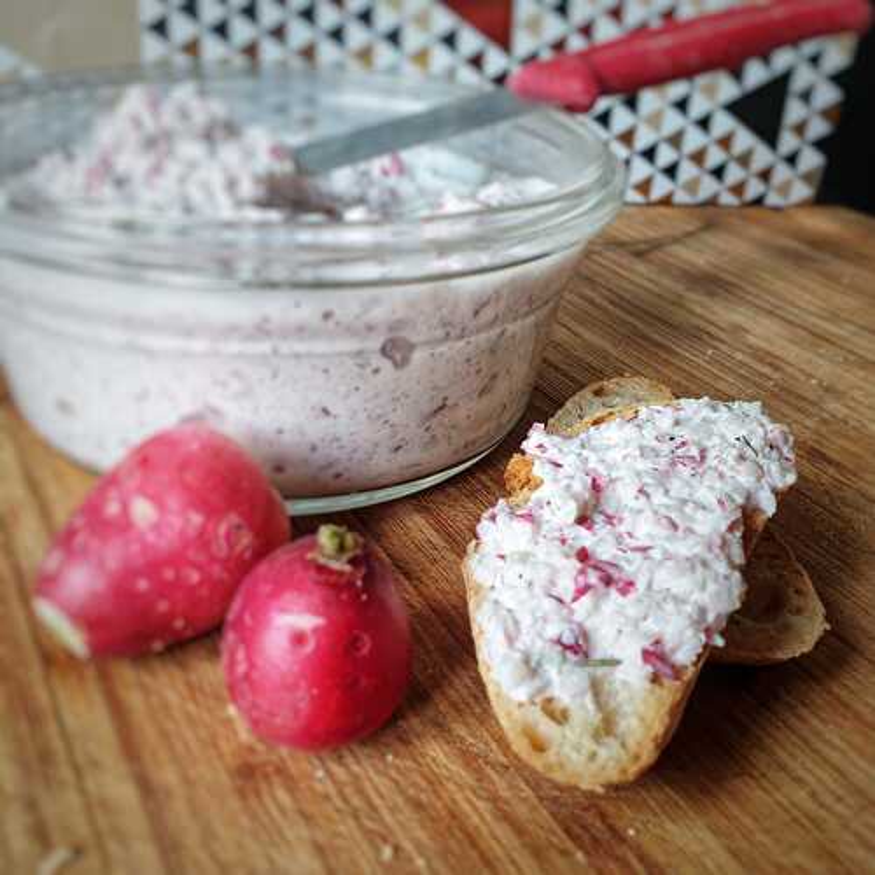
### What's the distance from my viewpoint to the red radish seen at <160, 545>?
around 259 millimeters

### Find the distance between the toasted bread slice seen at <616, 704> and the camera.
around 271 millimeters

### I'd like the distance from the camera to the spread on bread seen at <625, 546>.
around 281 millimeters

### Give the 3D distance separating the spread on bread seen at <625, 546> and the red radish seen at <160, 545>.
around 89 millimeters

### Range to pixel <763, 711>?
around 296 millimeters

### Need the farther of pixel <235, 531> and pixel <865, 583> from the camera.
pixel <865, 583>

### How far away from the viewer does pixel <545, 74> sit?
around 337 millimeters

